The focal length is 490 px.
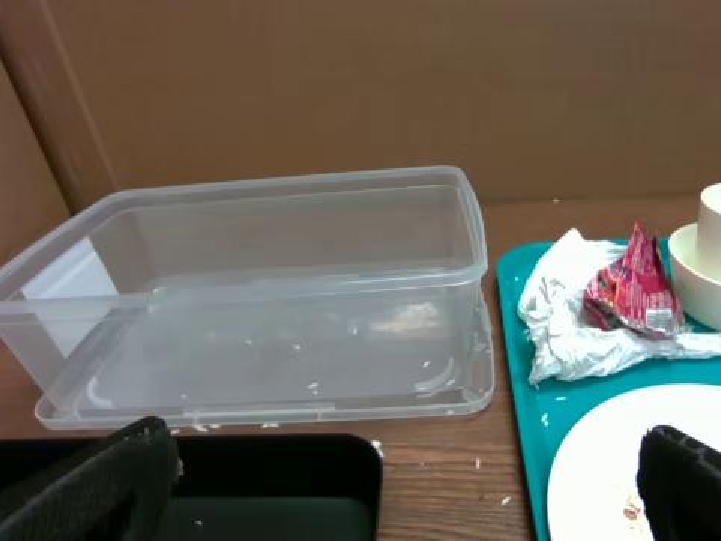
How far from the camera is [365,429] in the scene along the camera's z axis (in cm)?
31.6

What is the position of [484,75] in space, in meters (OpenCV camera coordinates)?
(0.134, -0.210, 0.515)

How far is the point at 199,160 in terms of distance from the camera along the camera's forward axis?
62.9 centimetres

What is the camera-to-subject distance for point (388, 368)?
0.304 m

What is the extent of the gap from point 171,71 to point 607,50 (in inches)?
18.79

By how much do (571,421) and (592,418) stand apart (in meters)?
0.022

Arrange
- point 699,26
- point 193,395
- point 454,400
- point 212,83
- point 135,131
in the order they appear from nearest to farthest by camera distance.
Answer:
point 454,400 → point 193,395 → point 699,26 → point 212,83 → point 135,131

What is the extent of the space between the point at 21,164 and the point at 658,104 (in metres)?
0.755

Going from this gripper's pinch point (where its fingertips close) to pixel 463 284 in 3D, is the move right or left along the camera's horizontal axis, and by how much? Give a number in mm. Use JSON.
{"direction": "right", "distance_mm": 48}

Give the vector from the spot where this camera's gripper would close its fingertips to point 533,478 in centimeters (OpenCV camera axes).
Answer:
(8.7, 8.0, 16.3)

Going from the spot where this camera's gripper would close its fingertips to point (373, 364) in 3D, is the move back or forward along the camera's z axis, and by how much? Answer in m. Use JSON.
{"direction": "forward", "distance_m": 0.210}

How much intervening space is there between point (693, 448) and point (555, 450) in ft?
0.733

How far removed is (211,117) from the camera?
0.597 m

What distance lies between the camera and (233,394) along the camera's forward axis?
337mm

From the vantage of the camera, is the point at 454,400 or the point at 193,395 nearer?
the point at 454,400

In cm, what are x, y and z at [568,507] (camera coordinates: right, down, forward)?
(10.6, 12.1, 23.9)

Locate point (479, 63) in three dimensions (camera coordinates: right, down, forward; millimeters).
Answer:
(128, -221, 511)

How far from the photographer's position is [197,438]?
0.902ft

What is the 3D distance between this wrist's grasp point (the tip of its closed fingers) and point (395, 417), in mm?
234

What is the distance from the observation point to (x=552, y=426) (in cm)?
29.0

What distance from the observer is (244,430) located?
1.078ft

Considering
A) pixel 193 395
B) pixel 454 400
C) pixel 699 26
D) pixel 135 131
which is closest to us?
pixel 454 400

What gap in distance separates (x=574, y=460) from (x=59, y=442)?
28.4 centimetres

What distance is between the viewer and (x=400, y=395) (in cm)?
32.2

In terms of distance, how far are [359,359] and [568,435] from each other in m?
0.130

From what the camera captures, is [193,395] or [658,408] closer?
[658,408]

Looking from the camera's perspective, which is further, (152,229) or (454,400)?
(152,229)
